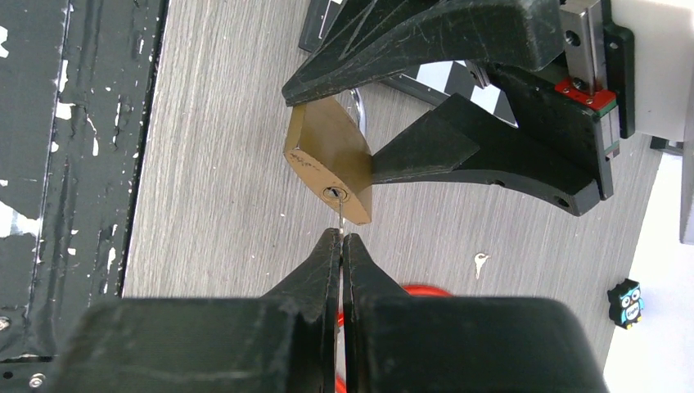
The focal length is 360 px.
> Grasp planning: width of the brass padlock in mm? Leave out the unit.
67
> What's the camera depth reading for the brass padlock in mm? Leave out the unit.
167
